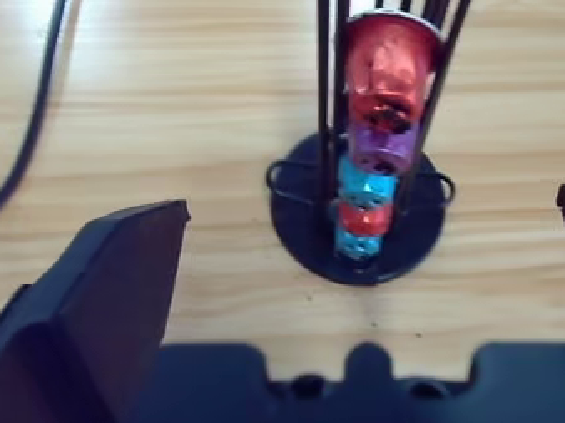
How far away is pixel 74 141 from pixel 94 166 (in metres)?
0.02

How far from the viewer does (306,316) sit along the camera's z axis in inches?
11.34

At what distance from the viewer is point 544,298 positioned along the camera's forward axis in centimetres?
28.2

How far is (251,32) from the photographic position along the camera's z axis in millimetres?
374

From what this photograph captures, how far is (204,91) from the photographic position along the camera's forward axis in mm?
355

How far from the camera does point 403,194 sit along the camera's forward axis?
25.4cm

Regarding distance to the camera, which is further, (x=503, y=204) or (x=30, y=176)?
(x=30, y=176)

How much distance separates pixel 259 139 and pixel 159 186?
0.228 ft

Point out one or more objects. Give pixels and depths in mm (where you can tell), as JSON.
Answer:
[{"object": "capsule stand", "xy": [363, 163], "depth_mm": 188}, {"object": "black cable", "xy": [49, 56]}]

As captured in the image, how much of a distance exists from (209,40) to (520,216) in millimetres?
249

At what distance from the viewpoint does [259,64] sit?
0.36m

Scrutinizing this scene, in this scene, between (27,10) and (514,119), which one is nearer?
(514,119)

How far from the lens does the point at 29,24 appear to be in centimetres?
38.3

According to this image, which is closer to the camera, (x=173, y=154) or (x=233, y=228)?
(x=233, y=228)

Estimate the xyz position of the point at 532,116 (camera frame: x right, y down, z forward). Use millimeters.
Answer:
(176, -68, 332)

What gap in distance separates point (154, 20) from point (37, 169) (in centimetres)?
13.3

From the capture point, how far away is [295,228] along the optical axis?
11.95 inches

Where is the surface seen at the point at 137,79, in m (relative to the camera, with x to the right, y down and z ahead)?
(-0.096, -0.089, 0.360)
